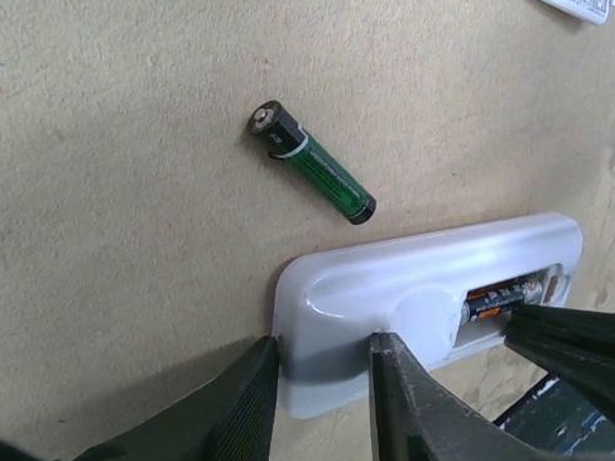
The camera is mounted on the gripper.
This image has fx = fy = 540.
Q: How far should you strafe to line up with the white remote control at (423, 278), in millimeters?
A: 27 mm right, roughly.
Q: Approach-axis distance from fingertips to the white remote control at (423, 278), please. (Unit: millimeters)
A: Close to 21 mm.
